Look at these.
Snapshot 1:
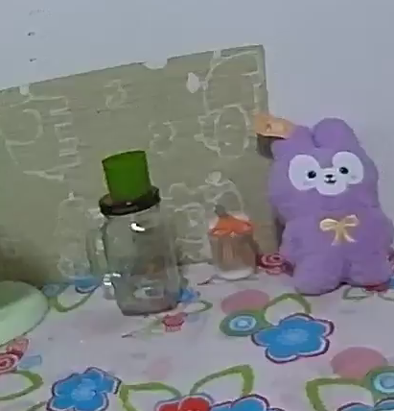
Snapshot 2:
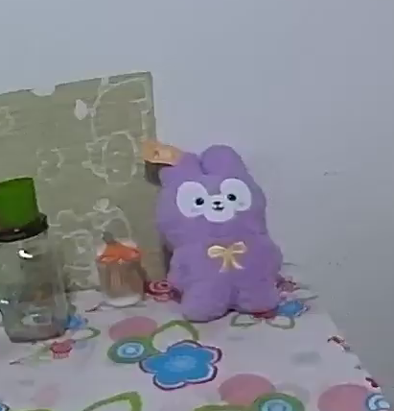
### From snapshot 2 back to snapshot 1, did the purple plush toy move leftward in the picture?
No

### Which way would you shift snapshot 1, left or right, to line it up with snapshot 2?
Left

